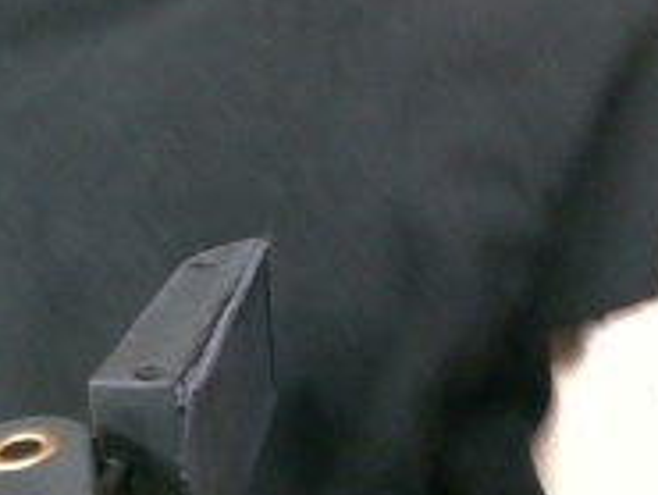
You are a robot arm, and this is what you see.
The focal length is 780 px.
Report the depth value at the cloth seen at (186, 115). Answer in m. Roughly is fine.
I'd estimate 0.19 meters.
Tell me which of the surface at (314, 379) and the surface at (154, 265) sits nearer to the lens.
The surface at (314, 379) sits closer.
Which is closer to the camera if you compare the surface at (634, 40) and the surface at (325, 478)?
It's the surface at (325, 478).
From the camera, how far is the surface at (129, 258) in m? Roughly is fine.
Its depth is about 0.17 meters.
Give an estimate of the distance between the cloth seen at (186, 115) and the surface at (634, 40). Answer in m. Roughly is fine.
About 0.11 meters apart.
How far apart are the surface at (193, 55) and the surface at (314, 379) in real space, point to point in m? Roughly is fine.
My estimate is 0.09 meters.
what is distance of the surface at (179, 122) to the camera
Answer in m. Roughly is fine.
0.18 meters from the camera.
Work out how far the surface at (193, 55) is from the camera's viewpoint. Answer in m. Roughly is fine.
I'd estimate 0.19 meters.
